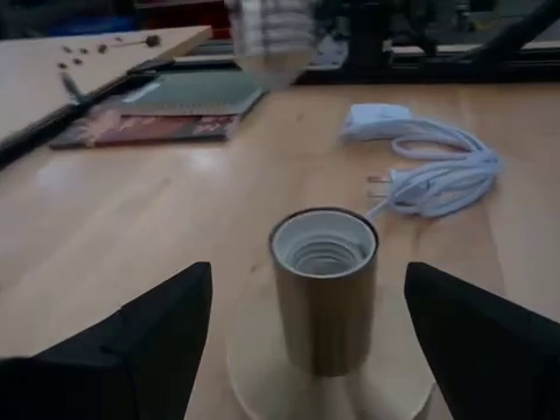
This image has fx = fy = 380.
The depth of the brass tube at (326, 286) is 14 cm.
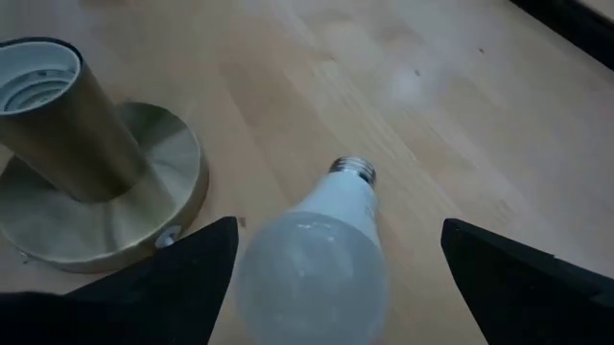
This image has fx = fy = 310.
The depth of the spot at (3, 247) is 15 cm.
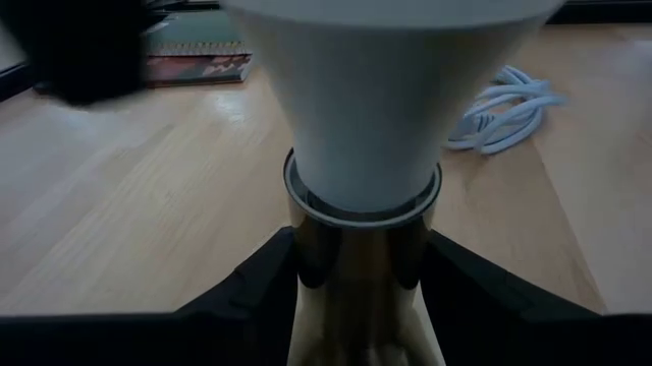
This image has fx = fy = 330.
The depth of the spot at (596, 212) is 17 cm.
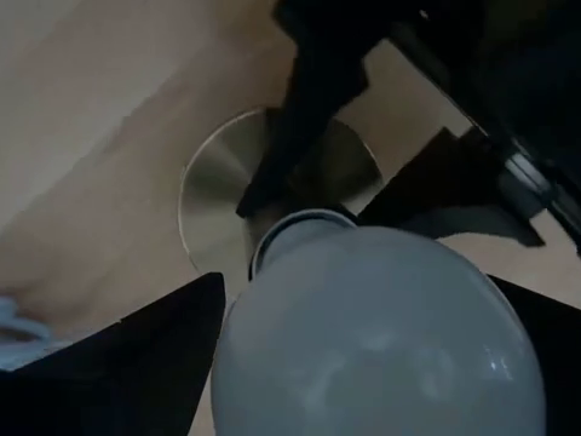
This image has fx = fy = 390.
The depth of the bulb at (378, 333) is 6 cm.
